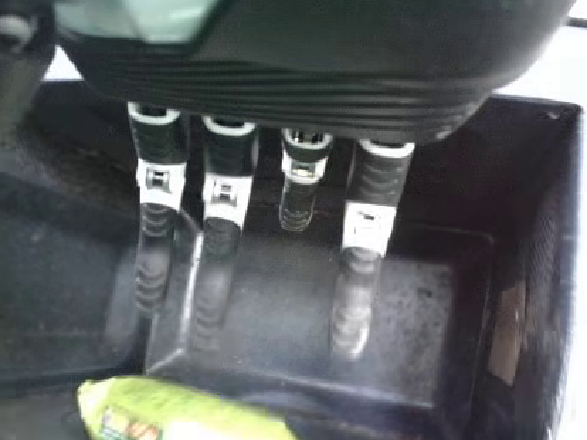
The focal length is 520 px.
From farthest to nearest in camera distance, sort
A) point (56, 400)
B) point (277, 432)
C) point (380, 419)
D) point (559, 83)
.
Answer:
point (380, 419)
point (56, 400)
point (277, 432)
point (559, 83)

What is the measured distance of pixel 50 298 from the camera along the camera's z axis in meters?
0.357

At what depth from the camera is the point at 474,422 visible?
0.362 m

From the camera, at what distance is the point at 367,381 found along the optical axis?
1.524 feet

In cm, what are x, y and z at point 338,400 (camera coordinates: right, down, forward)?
(4.3, 16.7, 46.2)

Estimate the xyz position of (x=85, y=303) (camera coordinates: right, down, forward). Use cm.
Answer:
(-16.9, 6.8, 39.8)

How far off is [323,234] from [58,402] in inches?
11.12

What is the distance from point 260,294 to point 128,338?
13.5 cm

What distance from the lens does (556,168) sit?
0.204 metres

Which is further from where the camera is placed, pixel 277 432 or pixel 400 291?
pixel 400 291

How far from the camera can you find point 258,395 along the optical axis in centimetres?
46.8

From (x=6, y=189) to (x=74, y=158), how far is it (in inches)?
2.41

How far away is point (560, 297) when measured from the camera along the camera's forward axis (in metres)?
0.176

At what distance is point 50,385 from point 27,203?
0.135 meters

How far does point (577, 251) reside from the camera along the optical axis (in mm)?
163

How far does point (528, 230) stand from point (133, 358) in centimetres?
35.9

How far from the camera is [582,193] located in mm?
166

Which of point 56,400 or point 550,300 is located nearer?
point 550,300

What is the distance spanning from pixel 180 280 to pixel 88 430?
24.4 centimetres

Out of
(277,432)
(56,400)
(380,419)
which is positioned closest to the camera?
(277,432)

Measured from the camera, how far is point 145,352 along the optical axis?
476 mm

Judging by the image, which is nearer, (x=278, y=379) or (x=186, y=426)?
(x=186, y=426)

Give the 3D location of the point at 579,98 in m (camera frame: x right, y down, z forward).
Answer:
(0.105, -0.044, 0.170)
